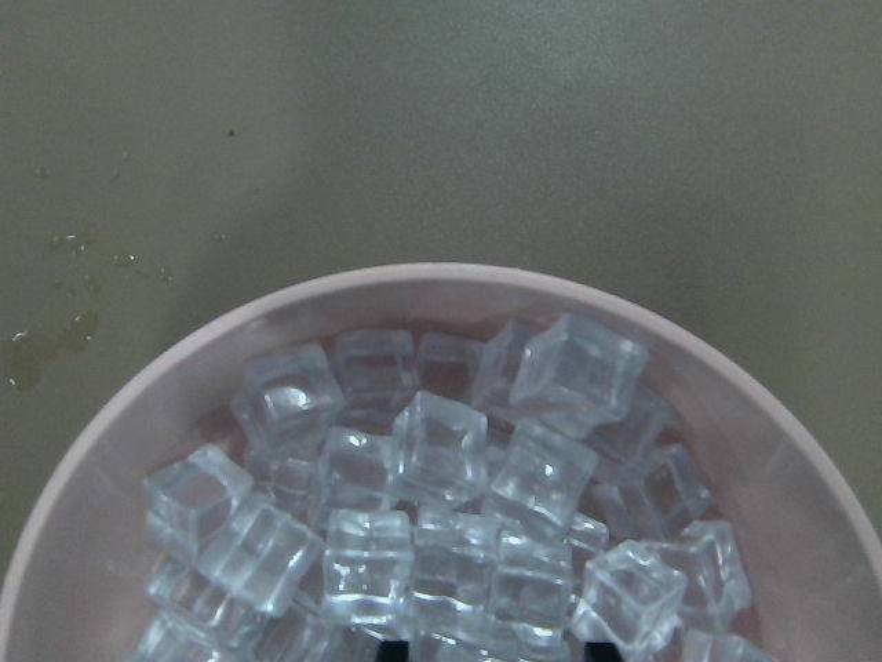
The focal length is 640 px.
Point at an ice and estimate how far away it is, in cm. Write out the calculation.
Position in the image: (580, 371)
Edge pixels: (524, 350), (630, 401)
Size in the image = √((630 - 524)² + (401 - 350)²) = 118 px
Actual size ≈ 2.9 cm
Depth = focal length × actual size / size in the image = 640 × 2.9 / 118 = 15.7 cm
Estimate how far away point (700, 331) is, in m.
0.227
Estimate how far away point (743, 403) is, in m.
0.134
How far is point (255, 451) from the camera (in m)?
0.176
